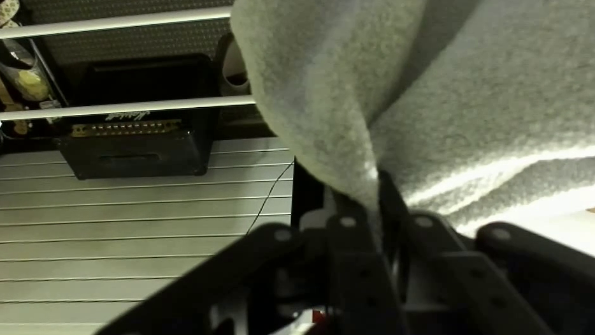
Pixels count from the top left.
[request] How far is the point at (123,145) from me, looking through this camera?
[reply] 146 cm
[request] Determine whether the point at (320,138) is located at a distance greater than 6 cm from the camera.
[reply] yep
[request] depth of the point at (30,173)
[reply] 175 cm
[request] Depth estimate for the point at (92,221), please.
[reply] 156 cm
[request] The point at (58,165) or the point at (53,328): which one is farther away from the camera?
[reply] the point at (58,165)
